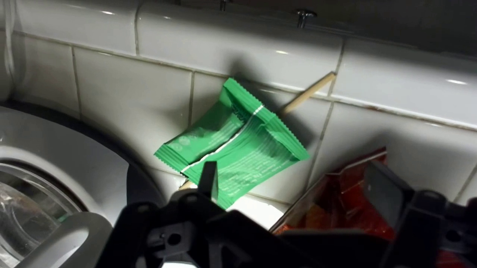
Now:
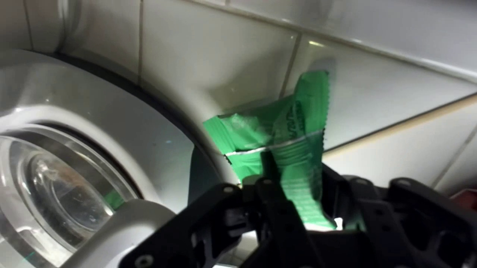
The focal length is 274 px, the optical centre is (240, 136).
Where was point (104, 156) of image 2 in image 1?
[52, 182]
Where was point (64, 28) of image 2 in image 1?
[12, 81]
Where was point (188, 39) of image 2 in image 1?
[114, 82]
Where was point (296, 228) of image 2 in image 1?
on the gripper
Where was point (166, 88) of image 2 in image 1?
[104, 121]
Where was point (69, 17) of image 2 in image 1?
[15, 72]
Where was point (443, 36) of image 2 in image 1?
[284, 68]
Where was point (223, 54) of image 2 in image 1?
[142, 91]
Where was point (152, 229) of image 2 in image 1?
[88, 233]
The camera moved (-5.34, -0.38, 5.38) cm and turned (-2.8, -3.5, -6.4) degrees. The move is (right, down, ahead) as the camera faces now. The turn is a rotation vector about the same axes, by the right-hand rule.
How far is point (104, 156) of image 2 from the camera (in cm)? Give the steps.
In image 1: (52, 182)
Lens distortion: small
Corrected for the turn = (52, 182) rotated by (2.8, 3.5, 6.4) degrees = (73, 148)
Shift in x = 73 - 104 = -31 px
Pixels from centre = 73 - 240 = -167 px
Depth = (focal length · move right - pixels from centre · move ahead) / shift = (274 · (-5.34) - (-167) · 5.38) / (-31) = (-1463.16 - (-898.46)) / (-31) = -564.7 / (-31) = 18.2 cm
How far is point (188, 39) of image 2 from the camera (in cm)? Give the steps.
In image 1: (114, 82)
Lens distortion: small
Corrected for the turn = (114, 82) rotated by (2.8, 3.5, 6.4) degrees = (140, 57)
Shift in x = 140 - 188 = -48 px
Pixels from centre = 140 - 240 = -100 px
Depth = (focal length · move right - pixels from centre · move ahead) / shift = (274 · (-5.34) - (-100) · 5.38) / (-48) = (-1463.16 - (-538)) / (-48) = -925.16 / (-48) = 19.3 cm
